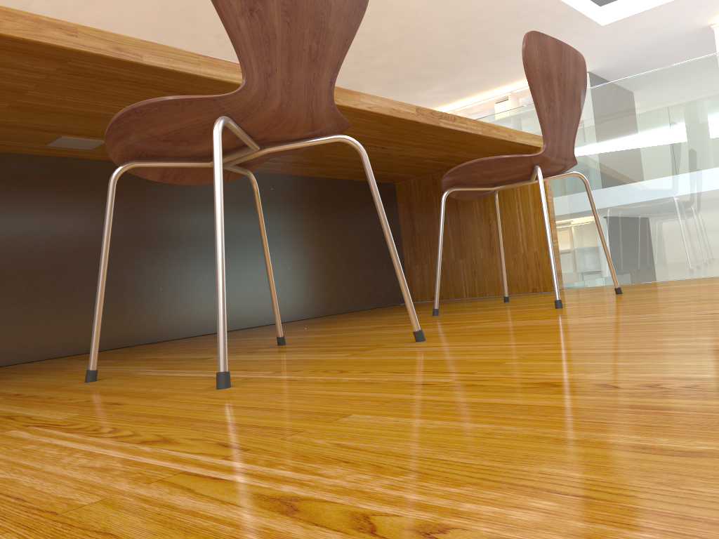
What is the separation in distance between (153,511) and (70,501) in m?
0.07

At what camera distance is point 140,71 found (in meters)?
1.19

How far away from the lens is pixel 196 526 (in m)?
0.30

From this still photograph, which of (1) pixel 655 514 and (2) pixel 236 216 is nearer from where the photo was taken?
(1) pixel 655 514

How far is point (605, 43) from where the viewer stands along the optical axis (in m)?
7.73

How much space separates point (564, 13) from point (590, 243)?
5278mm

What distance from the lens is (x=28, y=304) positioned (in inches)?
64.9

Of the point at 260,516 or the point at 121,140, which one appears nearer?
the point at 260,516

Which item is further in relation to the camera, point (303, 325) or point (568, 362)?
point (303, 325)

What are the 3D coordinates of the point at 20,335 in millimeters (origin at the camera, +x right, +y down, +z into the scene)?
(-885, 173, 1627)

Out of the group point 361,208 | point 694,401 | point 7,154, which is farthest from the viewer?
point 361,208

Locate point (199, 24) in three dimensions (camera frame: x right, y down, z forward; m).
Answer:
(-1.66, -2.53, 6.43)

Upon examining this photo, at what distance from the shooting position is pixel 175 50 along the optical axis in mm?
1213

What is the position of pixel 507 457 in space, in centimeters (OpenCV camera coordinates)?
(8, 11, 35)

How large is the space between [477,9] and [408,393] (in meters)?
6.73

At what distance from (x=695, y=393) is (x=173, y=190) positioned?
5.90 ft

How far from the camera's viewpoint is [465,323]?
4.37 feet

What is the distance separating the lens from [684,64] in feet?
7.22

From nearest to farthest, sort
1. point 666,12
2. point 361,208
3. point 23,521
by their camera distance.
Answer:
1. point 23,521
2. point 361,208
3. point 666,12

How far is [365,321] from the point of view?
1844mm

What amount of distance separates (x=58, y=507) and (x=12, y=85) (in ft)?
3.55

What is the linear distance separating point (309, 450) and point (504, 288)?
168cm

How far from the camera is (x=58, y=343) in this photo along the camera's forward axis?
1697 mm
